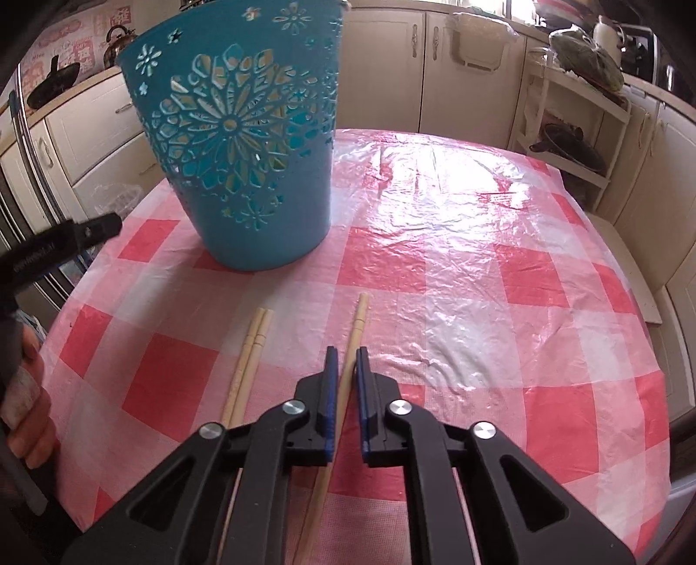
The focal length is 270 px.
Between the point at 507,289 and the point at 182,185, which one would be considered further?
the point at 507,289

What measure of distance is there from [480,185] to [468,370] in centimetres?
19.7

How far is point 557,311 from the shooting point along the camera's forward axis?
139mm

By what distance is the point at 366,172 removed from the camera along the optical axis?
0.25m

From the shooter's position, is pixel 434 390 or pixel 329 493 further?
pixel 434 390

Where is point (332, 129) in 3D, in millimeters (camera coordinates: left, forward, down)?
(9, 133, -92)

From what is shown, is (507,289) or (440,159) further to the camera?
(440,159)

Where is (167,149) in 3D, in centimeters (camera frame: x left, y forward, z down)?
(8.8, 9.4, -6.9)

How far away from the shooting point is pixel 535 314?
0.14m

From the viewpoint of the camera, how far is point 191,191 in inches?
4.59

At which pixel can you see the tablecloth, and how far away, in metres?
[479, 270], 0.165 metres

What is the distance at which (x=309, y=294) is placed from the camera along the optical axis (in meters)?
0.16

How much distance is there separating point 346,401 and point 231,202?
0.11 metres

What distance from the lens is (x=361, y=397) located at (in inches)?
3.44

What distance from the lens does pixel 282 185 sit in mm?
128

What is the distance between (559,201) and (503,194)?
8.7cm

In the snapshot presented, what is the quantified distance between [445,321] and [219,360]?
0.13 meters

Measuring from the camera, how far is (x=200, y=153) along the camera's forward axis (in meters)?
0.10
